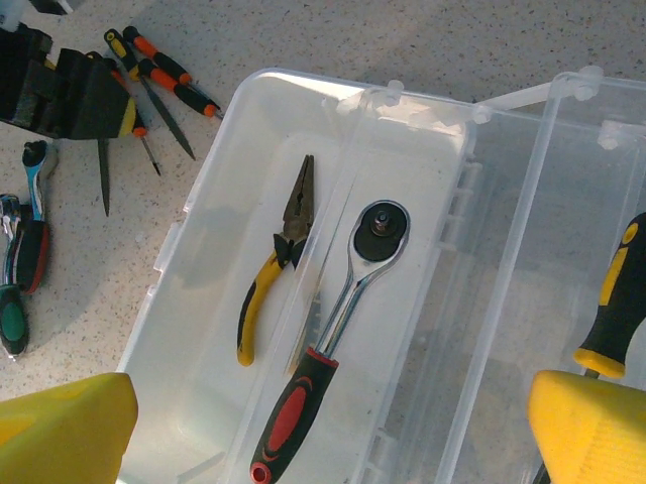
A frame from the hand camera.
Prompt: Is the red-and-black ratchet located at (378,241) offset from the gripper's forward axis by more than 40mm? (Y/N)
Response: N.

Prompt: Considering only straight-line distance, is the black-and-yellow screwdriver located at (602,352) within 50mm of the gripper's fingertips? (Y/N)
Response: N.

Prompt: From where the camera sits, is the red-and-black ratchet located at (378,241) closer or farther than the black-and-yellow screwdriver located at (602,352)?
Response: farther

